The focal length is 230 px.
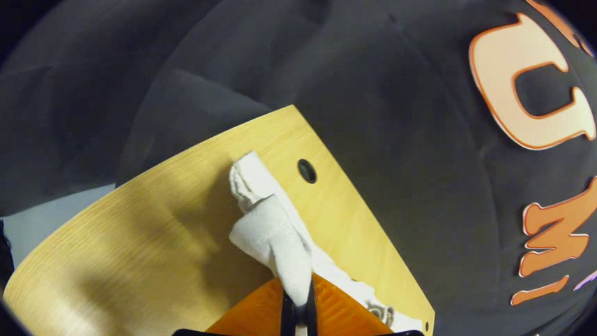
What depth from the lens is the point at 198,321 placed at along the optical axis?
0.117 metres

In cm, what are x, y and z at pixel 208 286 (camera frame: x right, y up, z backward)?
(-6.9, -10.0, -13.7)

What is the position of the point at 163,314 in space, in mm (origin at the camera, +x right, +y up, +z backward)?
(-96, -114, -102)

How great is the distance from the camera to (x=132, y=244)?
11.5cm

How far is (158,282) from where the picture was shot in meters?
0.113

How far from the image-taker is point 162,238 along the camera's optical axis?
132 mm

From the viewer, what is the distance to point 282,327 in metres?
0.071

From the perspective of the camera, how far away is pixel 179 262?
132mm

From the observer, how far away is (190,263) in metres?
0.137

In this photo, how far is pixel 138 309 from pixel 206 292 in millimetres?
58

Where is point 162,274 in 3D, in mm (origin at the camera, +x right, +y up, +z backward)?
(-96, -82, -118)

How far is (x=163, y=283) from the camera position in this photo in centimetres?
11.4

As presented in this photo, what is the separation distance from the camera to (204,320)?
12.2cm

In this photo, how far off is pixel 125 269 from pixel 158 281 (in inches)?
1.03

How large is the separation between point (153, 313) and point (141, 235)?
6.5 cm

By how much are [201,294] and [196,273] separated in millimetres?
19

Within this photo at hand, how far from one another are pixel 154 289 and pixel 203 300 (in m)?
0.040

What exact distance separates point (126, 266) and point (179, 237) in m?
0.051
